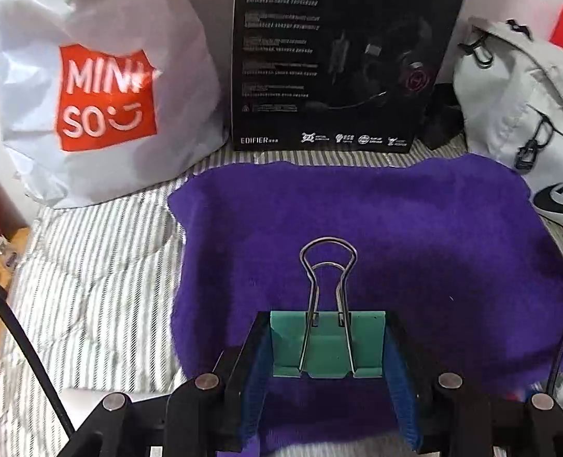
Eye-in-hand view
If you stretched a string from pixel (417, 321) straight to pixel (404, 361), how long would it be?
The vector from pixel (417, 321) to pixel (404, 361) has a length of 15.9 cm.
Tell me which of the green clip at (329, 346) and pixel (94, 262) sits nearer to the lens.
Looking at the green clip at (329, 346) and pixel (94, 262), the camera sits closer to the green clip at (329, 346).
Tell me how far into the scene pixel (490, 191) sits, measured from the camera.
The camera is separated from pixel (490, 191) by 28.6 cm.
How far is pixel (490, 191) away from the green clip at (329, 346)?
Measured point to point, pixel (490, 191) and the green clip at (329, 346) are 28.6 cm apart.
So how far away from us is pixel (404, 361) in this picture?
Pixel (404, 361) sits 7.6 cm from the camera.
